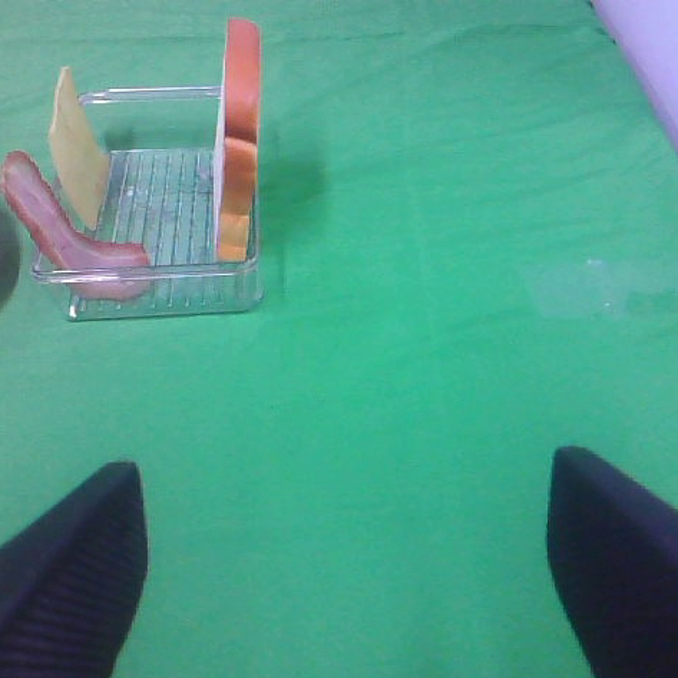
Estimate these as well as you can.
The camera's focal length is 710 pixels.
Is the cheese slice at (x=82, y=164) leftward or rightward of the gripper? left
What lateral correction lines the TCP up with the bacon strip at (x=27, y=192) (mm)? 177 mm left
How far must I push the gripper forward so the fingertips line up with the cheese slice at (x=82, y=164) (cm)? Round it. 41 cm
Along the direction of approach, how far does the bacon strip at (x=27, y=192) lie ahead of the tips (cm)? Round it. 33 cm
